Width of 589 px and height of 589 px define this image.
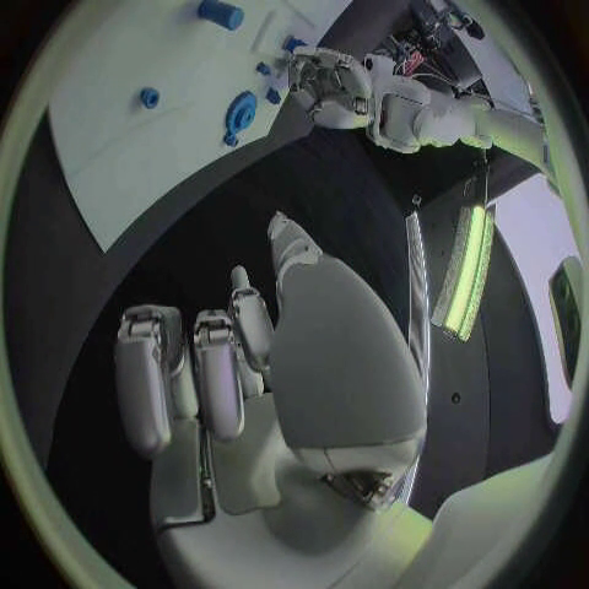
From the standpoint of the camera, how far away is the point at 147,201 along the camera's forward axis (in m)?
0.164

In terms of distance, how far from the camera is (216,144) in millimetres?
215

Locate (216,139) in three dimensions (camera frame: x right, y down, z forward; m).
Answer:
(-0.117, -0.199, 0.206)

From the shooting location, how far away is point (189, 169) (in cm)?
20.4

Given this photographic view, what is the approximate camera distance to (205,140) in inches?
7.34

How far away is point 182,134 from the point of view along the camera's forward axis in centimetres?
14.1

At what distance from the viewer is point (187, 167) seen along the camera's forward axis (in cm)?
19.4

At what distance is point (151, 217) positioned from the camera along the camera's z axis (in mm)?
194

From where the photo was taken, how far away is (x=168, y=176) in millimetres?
171

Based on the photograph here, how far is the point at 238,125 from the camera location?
7.95 inches
